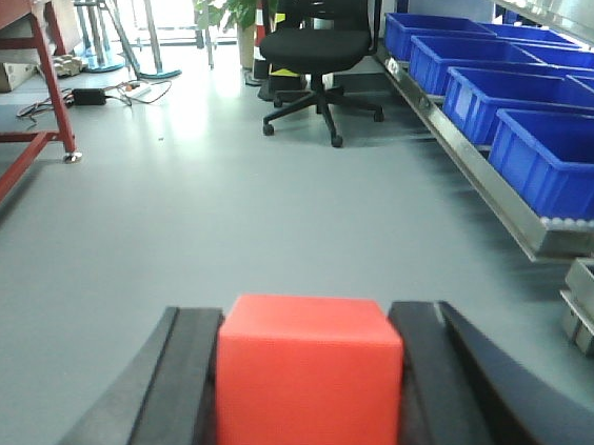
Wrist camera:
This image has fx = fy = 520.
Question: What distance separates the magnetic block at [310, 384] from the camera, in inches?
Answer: Approximately 3.6 inches.

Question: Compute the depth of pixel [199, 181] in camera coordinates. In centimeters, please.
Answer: Approximately 220.8 centimeters.

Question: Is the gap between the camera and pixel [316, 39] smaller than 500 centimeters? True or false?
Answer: True.

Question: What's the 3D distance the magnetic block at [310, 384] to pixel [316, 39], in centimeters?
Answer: Approximately 248.9 centimeters.

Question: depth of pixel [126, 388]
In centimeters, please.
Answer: Approximately 8.7 centimeters.

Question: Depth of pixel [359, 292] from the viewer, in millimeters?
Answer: Approximately 1611 millimeters.

